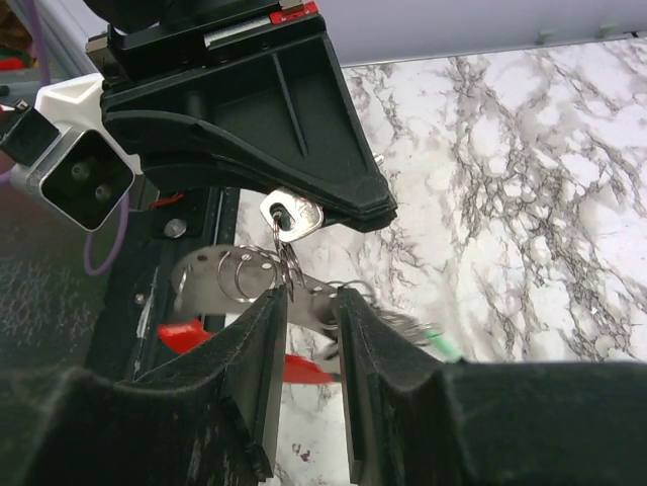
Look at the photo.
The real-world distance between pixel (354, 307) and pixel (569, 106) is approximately 0.616 m.
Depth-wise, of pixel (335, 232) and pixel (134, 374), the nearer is pixel (134, 374).
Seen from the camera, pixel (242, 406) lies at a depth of 0.077 m.
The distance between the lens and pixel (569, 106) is 0.575 m.
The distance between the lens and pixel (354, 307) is 0.118 m.
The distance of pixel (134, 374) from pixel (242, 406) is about 0.415 m.
